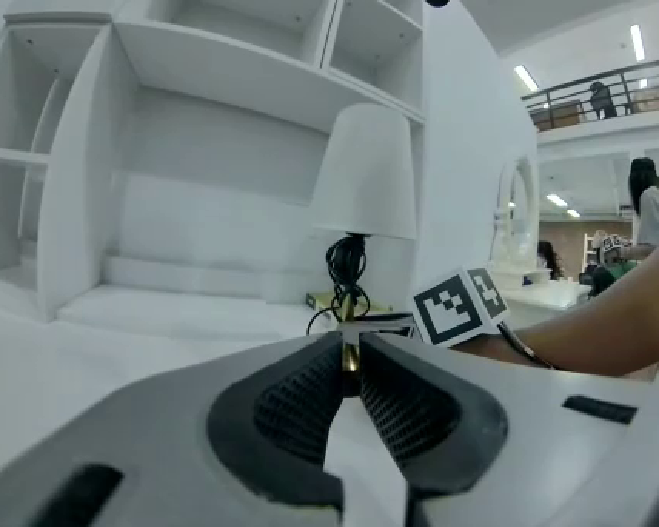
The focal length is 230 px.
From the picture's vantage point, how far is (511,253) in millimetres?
1119

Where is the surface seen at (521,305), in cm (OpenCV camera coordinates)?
(79.6, 21.2, 81.0)

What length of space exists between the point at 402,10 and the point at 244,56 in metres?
0.660

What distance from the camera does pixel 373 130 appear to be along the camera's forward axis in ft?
0.809

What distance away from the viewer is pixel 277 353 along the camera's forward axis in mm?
90

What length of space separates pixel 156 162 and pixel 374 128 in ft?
1.732

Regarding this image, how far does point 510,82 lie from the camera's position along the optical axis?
1.073 m

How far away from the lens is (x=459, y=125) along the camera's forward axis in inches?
32.48

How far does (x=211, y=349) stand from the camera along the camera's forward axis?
35.6 centimetres

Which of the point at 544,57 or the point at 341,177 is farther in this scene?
the point at 544,57

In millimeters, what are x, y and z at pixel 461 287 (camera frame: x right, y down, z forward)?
(120, 25, 197)

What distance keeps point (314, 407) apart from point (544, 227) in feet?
22.832

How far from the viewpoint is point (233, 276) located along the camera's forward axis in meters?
0.575

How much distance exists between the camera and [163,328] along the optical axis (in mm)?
367

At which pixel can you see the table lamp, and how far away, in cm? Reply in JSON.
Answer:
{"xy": [365, 173], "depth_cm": 24.5}

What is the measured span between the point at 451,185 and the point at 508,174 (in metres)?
0.593

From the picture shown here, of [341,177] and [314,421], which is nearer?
[314,421]
